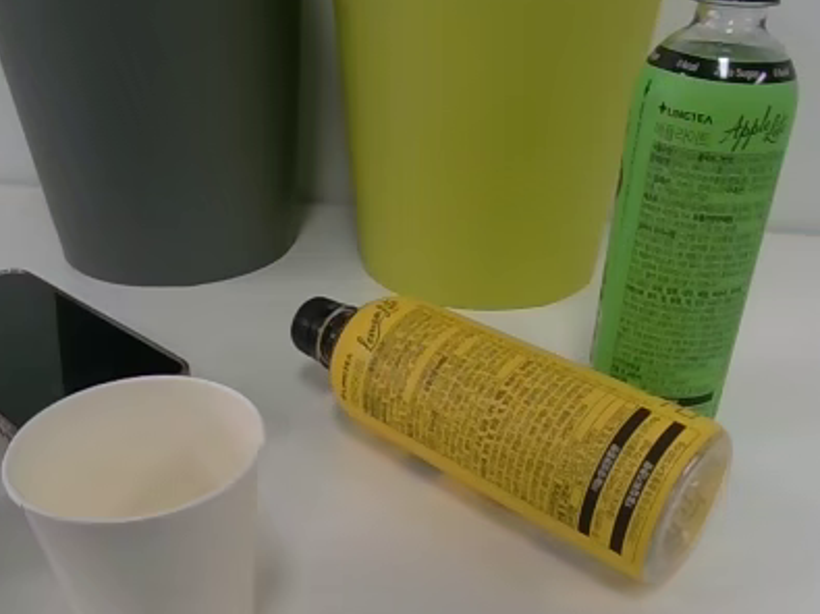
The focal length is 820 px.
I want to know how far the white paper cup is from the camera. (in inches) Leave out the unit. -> 8.3
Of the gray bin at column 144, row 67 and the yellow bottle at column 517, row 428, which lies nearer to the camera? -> yellow bottle
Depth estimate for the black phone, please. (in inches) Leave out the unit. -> 14.8
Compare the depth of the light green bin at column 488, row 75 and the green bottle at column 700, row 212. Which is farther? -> light green bin
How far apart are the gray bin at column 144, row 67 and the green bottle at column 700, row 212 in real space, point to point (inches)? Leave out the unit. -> 11.7
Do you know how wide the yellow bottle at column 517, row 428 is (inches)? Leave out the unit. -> 2.4
